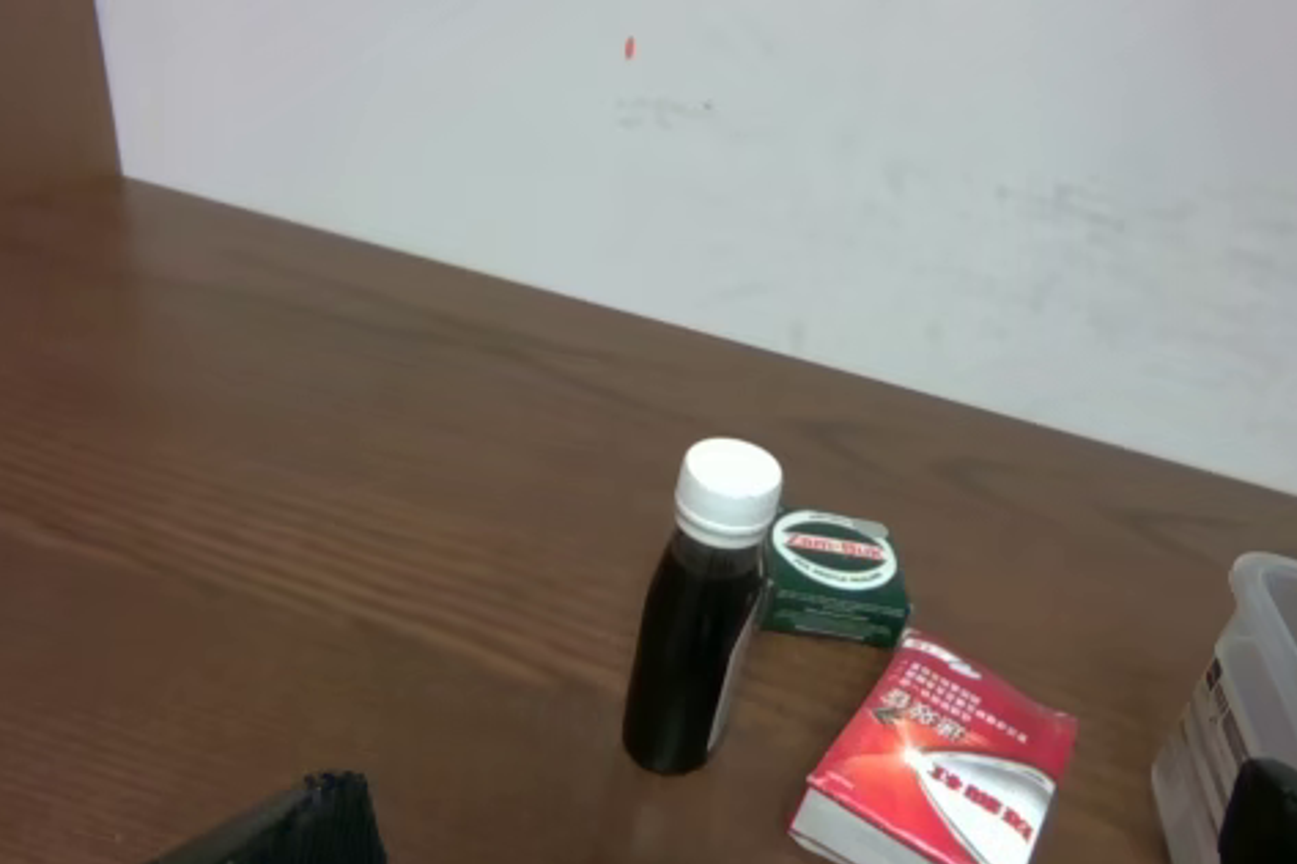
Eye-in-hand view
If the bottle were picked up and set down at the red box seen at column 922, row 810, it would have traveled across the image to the right.
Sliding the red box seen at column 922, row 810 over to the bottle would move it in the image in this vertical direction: up.
